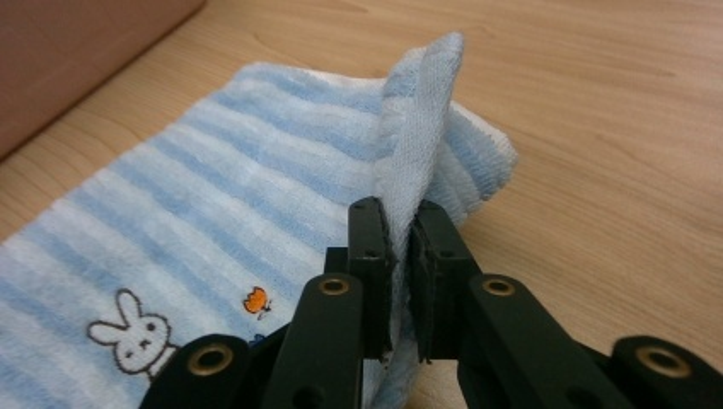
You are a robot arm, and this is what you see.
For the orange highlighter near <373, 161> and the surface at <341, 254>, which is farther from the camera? I can't see the orange highlighter here.
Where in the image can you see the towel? <212, 196>
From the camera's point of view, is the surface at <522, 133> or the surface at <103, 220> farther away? It's the surface at <522, 133>.
